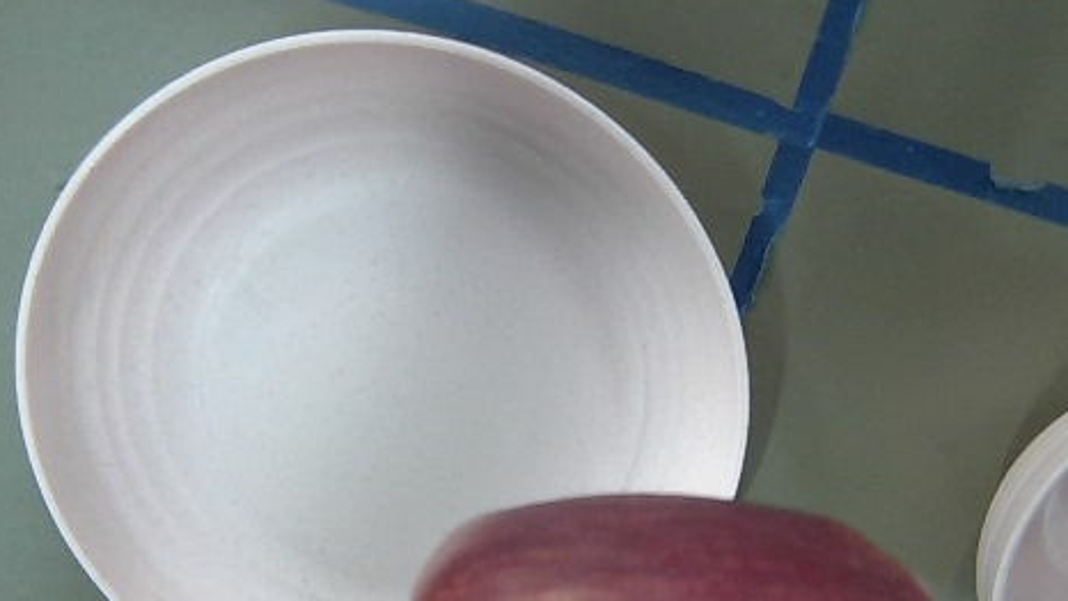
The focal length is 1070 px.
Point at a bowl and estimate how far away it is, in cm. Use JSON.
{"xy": [367, 292], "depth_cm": 30.2}
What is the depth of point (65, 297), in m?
0.28
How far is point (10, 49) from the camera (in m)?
0.28
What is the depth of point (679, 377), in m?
0.30
